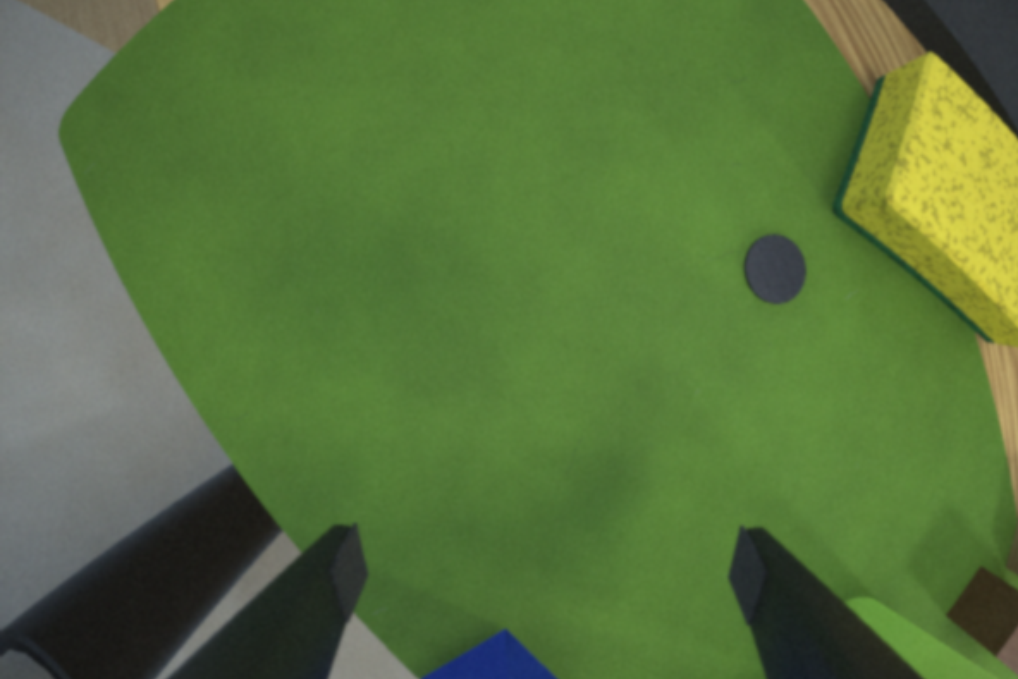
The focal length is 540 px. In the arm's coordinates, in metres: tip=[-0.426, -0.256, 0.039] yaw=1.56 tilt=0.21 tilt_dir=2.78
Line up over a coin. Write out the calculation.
Coin: pixel (774, 269)
Going straight down, the gripper lands at: (534, 466)
Offset right in the image ≈ 0.083 m
Offset up in the image ≈ 0.070 m
Image right, in the arm's axes = (cos(yaw), sin(yaw)) = (cos(1.56), sin(1.56)) = (0.011, 1.000)
Image up, in the arm's axes = (-sin(yaw), cos(yaw)) = (-1.000, 0.011)
Move = offset right × image right + offset up × image up = 0.083 × (0.011, 1.000) + 0.070 × (-1.000, 0.011) = (-0.069, 0.084) m
Target = tip + move = (-0.426, -0.256) + (-0.069, 0.084) = (-0.495, -0.172) m
Distance to move = √((-0.069)² + 0.084²) = 0.109 m
Lined up before moving (within 0.02 m)? 0.109 ≥ 0.02, so no
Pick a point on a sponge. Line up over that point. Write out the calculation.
Sponge: pixel (958, 203)
Going straight down, the gripper lands at: (534, 466)
Offset right in the image ≈ 0.144 m
Offset up in the image ≈ 0.099 m
Image right, in the arm's axes = (cos(yaw), sin(yaw)) = (cos(1.56), sin(1.56)) = (0.011, 1.000)
Image up, in the arm's axes = (-sin(yaw), cos(yaw)) = (-1.000, 0.011)
Move = offset right × image right + offset up × image up = 0.144 × (0.011, 1.000) + 0.099 × (-1.000, 0.011) = (-0.097, 0.145) m
Target = tip + move = (-0.426, -0.256) + (-0.097, 0.145) = (-0.523, -0.111) m
Distance to move = √((-0.097)² + 0.145²) = 0.174 m
Lined up before moving (within 0.02 m)? 0.174 ≥ 0.02, so no
